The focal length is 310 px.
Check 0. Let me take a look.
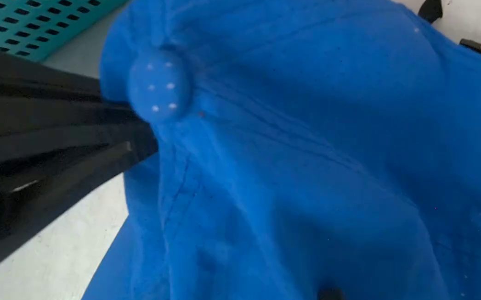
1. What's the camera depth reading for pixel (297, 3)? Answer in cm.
8.6 cm
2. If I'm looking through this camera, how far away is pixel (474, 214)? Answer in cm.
12.1 cm
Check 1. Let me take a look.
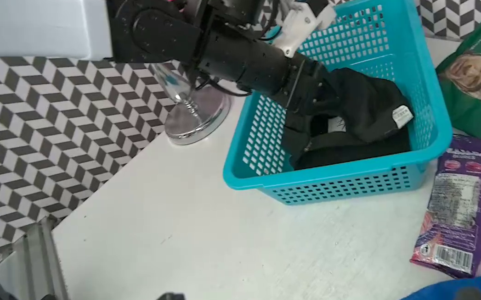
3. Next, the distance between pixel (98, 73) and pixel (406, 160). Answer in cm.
59.7 cm
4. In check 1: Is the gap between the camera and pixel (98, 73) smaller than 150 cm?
Yes
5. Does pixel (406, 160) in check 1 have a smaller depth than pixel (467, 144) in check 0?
No
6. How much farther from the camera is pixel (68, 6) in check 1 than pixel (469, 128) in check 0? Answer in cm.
14.0 cm
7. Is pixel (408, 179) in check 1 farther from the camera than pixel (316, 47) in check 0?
Yes
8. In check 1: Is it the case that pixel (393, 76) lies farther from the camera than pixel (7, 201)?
No
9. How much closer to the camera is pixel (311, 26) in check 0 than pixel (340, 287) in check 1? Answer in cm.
26.1 cm
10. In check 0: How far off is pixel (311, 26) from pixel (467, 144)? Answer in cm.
8.8 cm
